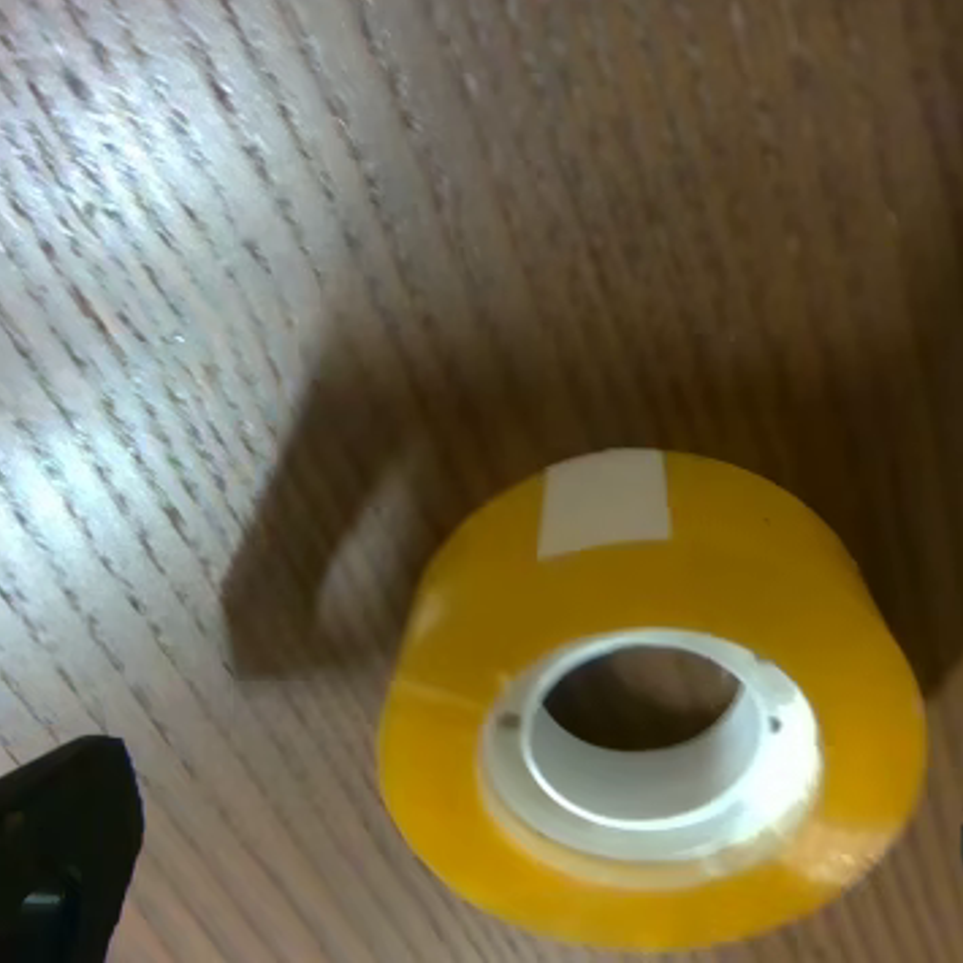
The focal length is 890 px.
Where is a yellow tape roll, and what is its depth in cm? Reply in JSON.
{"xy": [665, 850], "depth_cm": 9.7}
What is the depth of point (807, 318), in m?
0.09
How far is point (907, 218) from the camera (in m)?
0.08
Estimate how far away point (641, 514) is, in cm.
8.1
